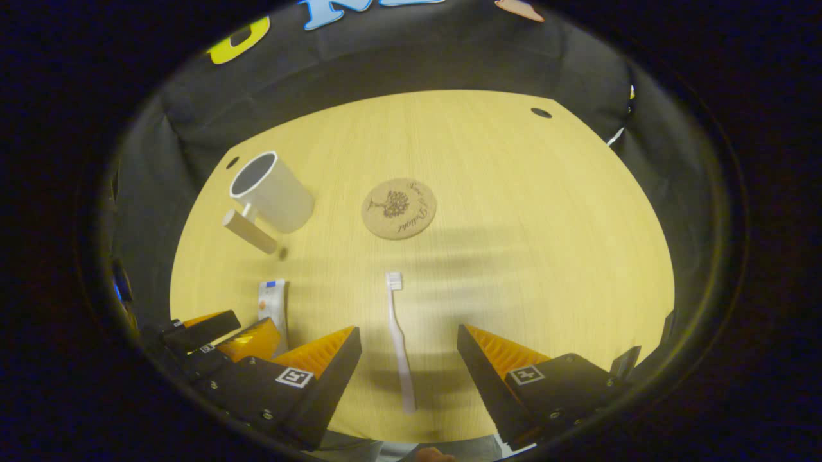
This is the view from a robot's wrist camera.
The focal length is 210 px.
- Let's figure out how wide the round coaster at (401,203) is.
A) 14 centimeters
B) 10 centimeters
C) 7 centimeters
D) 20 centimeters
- B
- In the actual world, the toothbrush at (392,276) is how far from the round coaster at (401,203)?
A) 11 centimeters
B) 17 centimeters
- A
